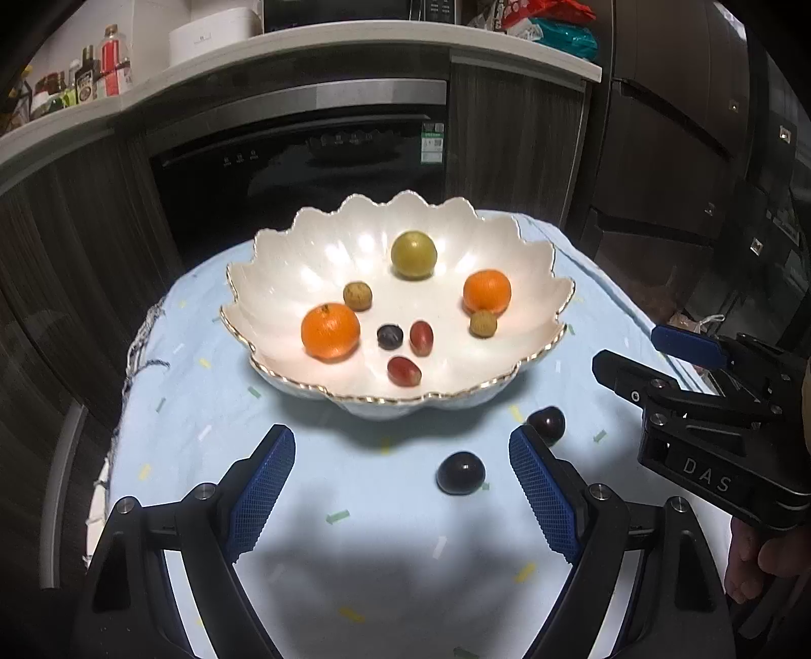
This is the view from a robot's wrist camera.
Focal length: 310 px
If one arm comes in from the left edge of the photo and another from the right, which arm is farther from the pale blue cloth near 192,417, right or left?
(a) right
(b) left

a

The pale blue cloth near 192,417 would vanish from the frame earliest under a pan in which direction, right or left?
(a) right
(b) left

a

